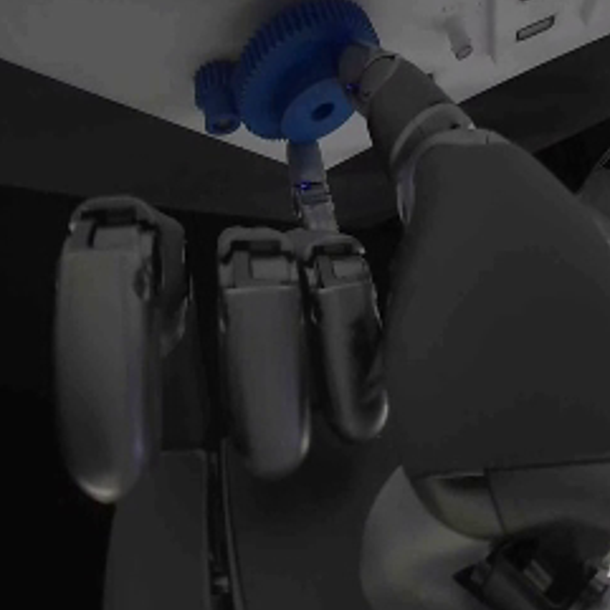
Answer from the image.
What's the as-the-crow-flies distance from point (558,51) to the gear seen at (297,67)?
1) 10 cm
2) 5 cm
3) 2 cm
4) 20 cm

4

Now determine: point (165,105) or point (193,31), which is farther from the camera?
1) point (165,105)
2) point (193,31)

1

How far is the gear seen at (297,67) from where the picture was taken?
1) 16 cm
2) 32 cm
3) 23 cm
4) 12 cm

4

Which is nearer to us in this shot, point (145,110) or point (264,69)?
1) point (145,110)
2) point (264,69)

2

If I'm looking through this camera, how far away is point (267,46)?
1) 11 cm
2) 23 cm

1

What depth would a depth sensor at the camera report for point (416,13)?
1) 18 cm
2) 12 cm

2

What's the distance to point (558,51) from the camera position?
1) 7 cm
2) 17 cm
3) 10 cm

2

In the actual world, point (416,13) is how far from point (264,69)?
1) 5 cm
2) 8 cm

2

